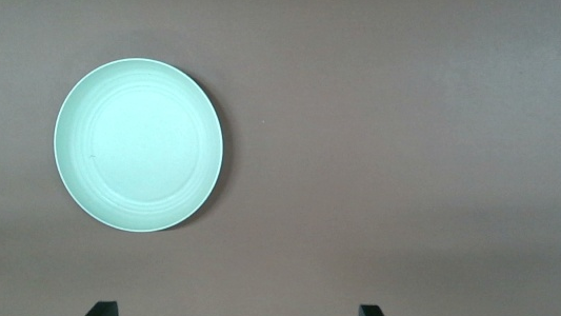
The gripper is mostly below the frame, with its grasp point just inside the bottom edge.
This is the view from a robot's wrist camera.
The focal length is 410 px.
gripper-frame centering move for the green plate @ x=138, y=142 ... left 16 centimeters / up 4 centimeters
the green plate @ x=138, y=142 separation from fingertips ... 43 centimeters
